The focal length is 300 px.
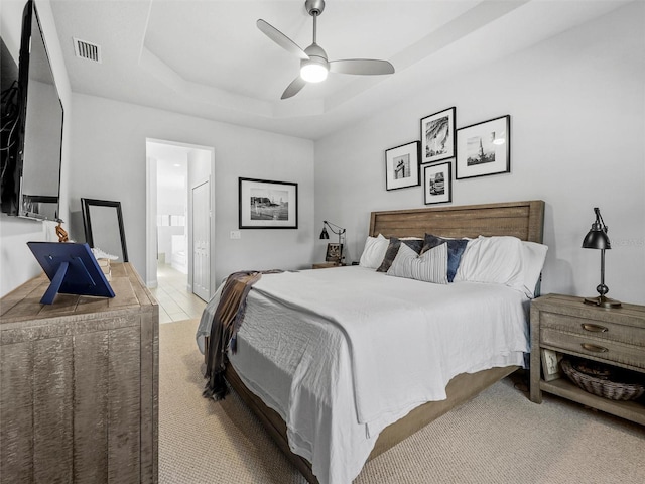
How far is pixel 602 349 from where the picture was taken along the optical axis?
1.88 metres

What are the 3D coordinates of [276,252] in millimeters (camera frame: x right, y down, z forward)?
(-764, 176, 5059)

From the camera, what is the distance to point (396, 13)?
2.54m

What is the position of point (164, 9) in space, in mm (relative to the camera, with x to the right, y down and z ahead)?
(-1298, -1911, 2498)

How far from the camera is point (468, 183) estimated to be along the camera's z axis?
313cm

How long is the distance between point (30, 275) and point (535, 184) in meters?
3.59

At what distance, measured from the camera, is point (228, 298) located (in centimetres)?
231

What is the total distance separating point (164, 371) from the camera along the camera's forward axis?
8.54 ft

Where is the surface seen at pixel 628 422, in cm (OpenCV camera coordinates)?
(195, 115, 193)

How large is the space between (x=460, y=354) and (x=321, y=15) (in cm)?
280

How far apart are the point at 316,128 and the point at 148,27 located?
252 cm

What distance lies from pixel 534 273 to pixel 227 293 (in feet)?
7.86

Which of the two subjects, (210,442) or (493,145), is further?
(493,145)

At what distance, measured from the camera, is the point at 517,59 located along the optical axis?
108 inches

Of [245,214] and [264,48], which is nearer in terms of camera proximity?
[264,48]

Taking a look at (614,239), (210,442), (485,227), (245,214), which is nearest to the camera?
(210,442)

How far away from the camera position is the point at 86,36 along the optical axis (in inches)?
97.6

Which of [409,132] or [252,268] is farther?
[252,268]

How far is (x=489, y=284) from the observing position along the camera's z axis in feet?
7.72

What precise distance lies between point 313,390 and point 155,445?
59 centimetres

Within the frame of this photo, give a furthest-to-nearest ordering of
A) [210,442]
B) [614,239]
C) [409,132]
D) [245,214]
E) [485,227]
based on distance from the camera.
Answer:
[245,214] > [409,132] > [485,227] > [614,239] > [210,442]

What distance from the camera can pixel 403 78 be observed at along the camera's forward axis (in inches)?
126

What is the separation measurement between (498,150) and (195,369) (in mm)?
3414
